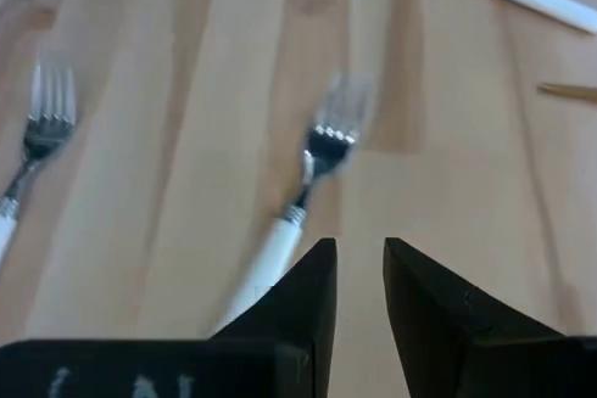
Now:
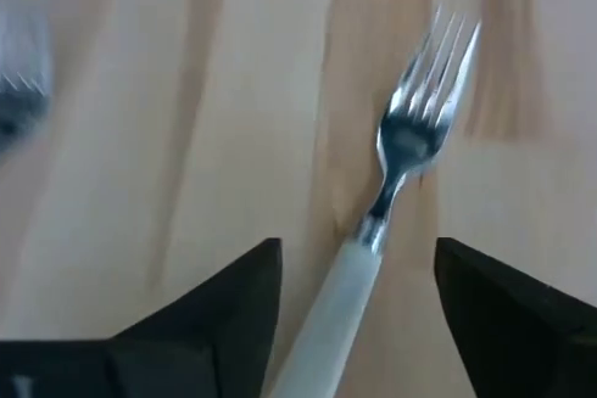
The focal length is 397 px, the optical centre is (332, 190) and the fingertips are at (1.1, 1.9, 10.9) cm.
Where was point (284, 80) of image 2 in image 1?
[240, 111]
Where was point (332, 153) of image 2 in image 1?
[271, 158]
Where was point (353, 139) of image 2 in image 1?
[287, 148]
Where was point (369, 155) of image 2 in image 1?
[297, 160]
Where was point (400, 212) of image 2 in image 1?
[315, 201]
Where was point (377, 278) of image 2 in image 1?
[298, 244]
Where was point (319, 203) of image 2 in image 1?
[261, 194]
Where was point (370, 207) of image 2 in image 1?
[296, 199]
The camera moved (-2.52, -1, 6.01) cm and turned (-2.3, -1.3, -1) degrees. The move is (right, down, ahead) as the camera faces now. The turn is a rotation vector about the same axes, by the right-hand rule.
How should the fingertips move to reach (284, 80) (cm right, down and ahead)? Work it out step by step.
In image 1: (240, 111)
Lens distortion: small
With the camera's turn undone = (240, 111) rotated by (2.3, 1.3, 1) degrees = (250, 93)
Shift in x = 250 - 284 = -34 px
Pixels from centre = 250 - 332 = -82 px
Depth = (focal length * move right - pixels from centre * move ahead) / shift = (397 * (-2.52) - (-82) * 6.01) / (-34) = (-1000.44 - (-492.82)) / (-34) = -507.62 / (-34) = 14.9 cm
Right of the camera = (x - centre x) * depth / focal length = (284 - 332) * 14.9 / 397 = -1.8 cm
Down from the camera = (y - centre y) * depth / focal length = (80 - 190) * 14.9 / 397 = -4.1 cm
Offset = (right, down, depth) - fingertips = (-1.8, -4.1, 14.9) - (1.1, 1.9, 10.9) = (-2.9, -6.0, 4.0) cm
Would the fingertips close on that exact spot? no
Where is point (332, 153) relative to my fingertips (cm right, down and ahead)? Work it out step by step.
In image 1: (271, 158)
Lens distortion: small
With the camera's turn undone = (271, 158) rotated by (2.3, 1.3, 1) degrees = (281, 141)
Shift in x = 281 - 332 = -51 px
Pixels from centre = 281 - 332 = -51 px
Depth = (focal length * move right - pixels from centre * move ahead) / shift = (397 * (-2.52) - (-51) * 6.01) / (-51) = (-1000.44 - (-306.51)) / (-51) = -693.93 / (-51) = 13.6 cm
Right of the camera = (x - centre x) * depth / focal length = (332 - 332) * 13.6 / 397 = 0.0 cm
Down from the camera = (y - centre y) * depth / focal length = (153 - 190) * 13.6 / 397 = -1.3 cm
Offset = (right, down, depth) - fingertips = (0.0, -1.3, 13.6) - (1.1, 1.9, 10.9) = (-1.1, -3.2, 2.7) cm
Would the fingertips close on that exact spot? no
